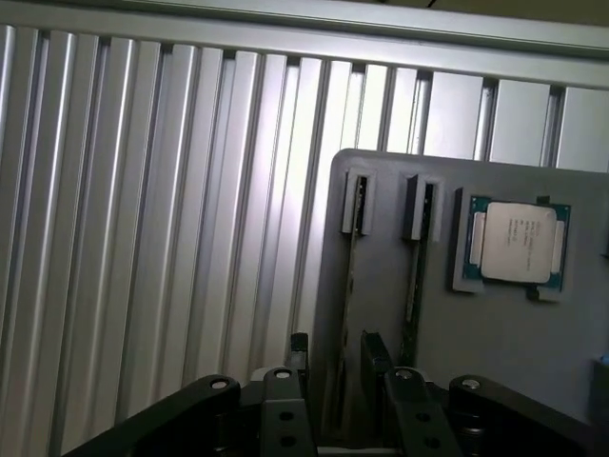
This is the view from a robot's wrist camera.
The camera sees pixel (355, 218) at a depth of 7.6 inches.
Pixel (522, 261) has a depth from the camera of 7.9 inches.
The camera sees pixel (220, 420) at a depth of 3.7 inches.
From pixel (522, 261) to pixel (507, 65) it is 4.7 inches.
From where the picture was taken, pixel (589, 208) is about 8.4 inches away.
